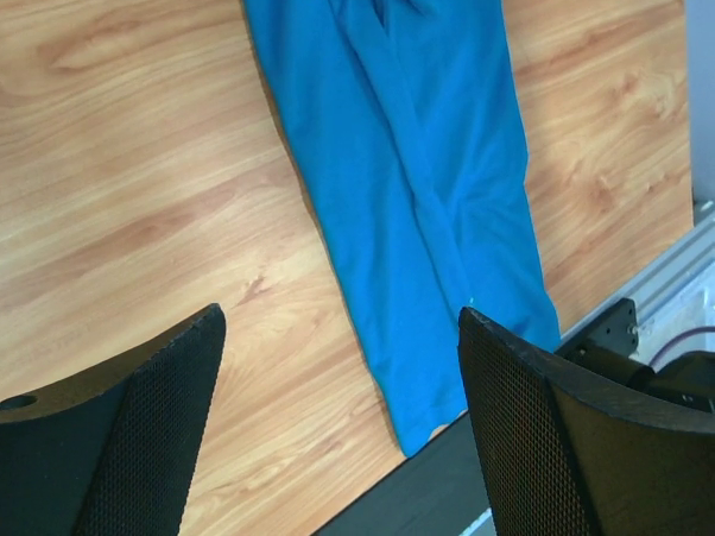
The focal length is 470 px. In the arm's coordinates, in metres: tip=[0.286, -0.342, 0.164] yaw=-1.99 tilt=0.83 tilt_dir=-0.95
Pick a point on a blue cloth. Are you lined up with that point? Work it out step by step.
Blue cloth: pixel (384, 60)
Going straight down, the gripper lands at: (220, 250)
Offset right in the picture ≈ 0.102 m
Offset up in the picture ≈ 0.117 m
Picture right, in the arm's axes = (cos(yaw), sin(yaw)) = (cos(-1.99), sin(-1.99)) = (-0.407, -0.913)
Picture up, in the arm's axes = (-sin(yaw), cos(yaw)) = (0.913, -0.407)
Move = offset right * picture right + offset up * picture up = 0.102 * (-0.407, -0.913) + 0.117 * (0.913, -0.407) = (0.065, -0.141) m
Goal = tip + move = (0.286, -0.342) + (0.065, -0.141) = (0.351, -0.483) m
Length of the move = sqrt(0.065^2 + (-0.141)^2) = 0.155 m
Lined up (within 0.02 m)? 0.155 >= 0.02, so no
